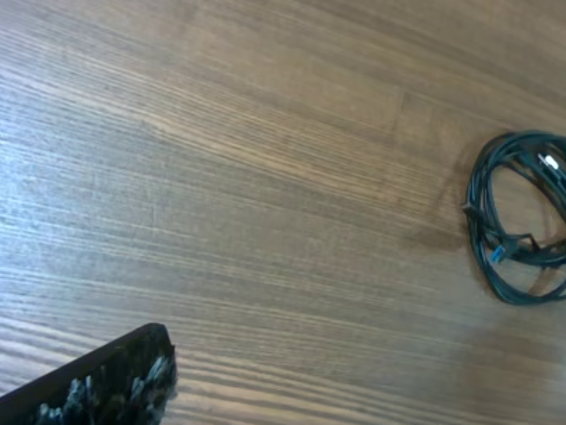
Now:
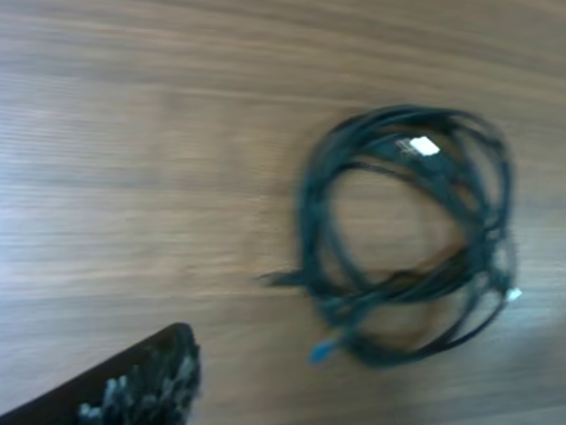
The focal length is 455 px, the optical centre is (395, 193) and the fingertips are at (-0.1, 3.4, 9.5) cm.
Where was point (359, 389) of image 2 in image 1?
[493, 314]
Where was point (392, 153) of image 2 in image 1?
[530, 161]
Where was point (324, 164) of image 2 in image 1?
[489, 157]
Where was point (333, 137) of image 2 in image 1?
[495, 142]
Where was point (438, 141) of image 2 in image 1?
[559, 162]
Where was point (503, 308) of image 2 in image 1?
out of view
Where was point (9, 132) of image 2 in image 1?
[321, 94]
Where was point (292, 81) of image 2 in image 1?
[473, 104]
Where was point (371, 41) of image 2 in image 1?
[521, 90]
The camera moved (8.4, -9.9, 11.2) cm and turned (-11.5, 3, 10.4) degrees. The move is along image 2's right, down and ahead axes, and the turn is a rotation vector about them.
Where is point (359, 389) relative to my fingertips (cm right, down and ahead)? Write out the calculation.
Match in image 1: (493, 314)
Lens distortion: small
Corrected for the turn = (493, 314) rotated by (11.5, -3, -10.4) degrees = (477, 203)
Disparity in y = 203 - 389 = -186 px
Pixels from centre = 203 - 193 = 10 px
Depth = (focal length · move down - pixels from centre · move ahead) / disparity = (455 · (-9.9) - 10 · 11.2) / (-186) = (-4504.5 - 112) / (-186) = -4616.5 / (-186) = 24.8 cm
Right of the camera = (x - centre x) · depth / focal length = (359 - 395) · 24.8 / 455 = -2.0 cm
Down from the camera = (y - centre y) · depth / focal length = (389 - 193) · 24.8 / 455 = 10.7 cm
From the fingertips = (right, down, depth) - fingertips = (-2.0, 10.7, 24.8) - (-0.1, 3.4, 9.5) = (-1.9, 7.3, 15.3) cm
Between the fingers? no
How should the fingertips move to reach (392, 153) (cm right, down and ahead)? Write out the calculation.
Match in image 1: (530, 161)
Lens distortion: small
Corrected for the turn = (530, 161) rotated by (11.5, -3, -10.4) degrees = (493, 45)
Disparity in y = 45 - 153 = -108 px
Pixels from centre = 45 - 193 = -148 px
Depth = (focal length · move down - pixels from centre · move ahead) / disparity = (455 · (-9.9) - (-148) · 11.2) / (-108) = (-4504.5 - (-1657.6)) / (-108) = -2846.9 / (-108) = 26.4 cm
Right of the camera = (x - centre x) · depth / focal length = (392 - 395) · 26.4 / 455 = -0.2 cm
Down from the camera = (y - centre y) · depth / focal length = (153 - 193) · 26.4 / 455 = -2.3 cm
From the fingertips = (right, down, depth) - fingertips = (-0.2, -2.3, 26.4) - (-0.1, 3.4, 9.5) = (-0.1, -5.7, 16.9) cm
Between the fingers? no
